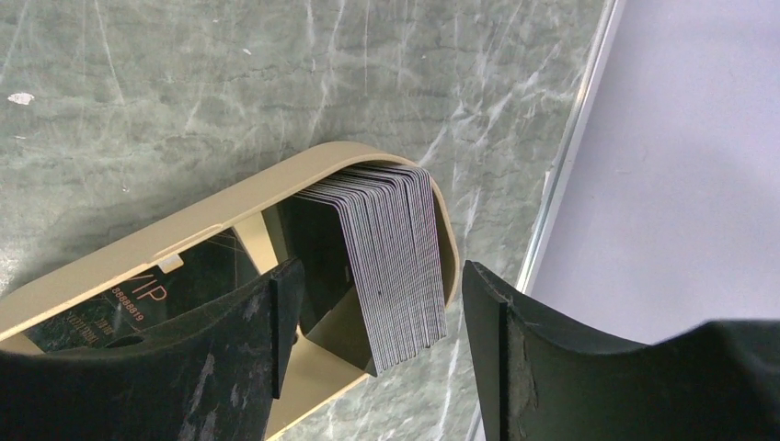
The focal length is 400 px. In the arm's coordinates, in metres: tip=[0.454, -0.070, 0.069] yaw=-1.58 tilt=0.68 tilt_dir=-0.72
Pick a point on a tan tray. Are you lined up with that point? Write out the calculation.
Tan tray: pixel (323, 376)
Where the gripper would land if lowered straight down: (372, 259)
Error right in the image ~ -0.018 m
Error up in the image ~ -0.067 m
Image right, in the arm's axes = (cos(yaw), sin(yaw)) = (cos(-1.58), sin(-1.58)) = (-0.009, -1.000)
Image up, in the arm's axes = (-sin(yaw), cos(yaw)) = (1.000, -0.009)
Move = error right * image right + error up * image up = -0.018 * (-0.009, -1.000) + (-0.067) * (1.000, -0.009) = (-0.067, 0.019) m
Target = tip + move = (0.454, -0.070) + (-0.067, 0.019) = (0.387, -0.051) m
Distance to move = sqrt((-0.067)**2 + 0.019**2) = 0.070 m
Lined up (within 0.02 m)? 0.070 >= 0.02, so no
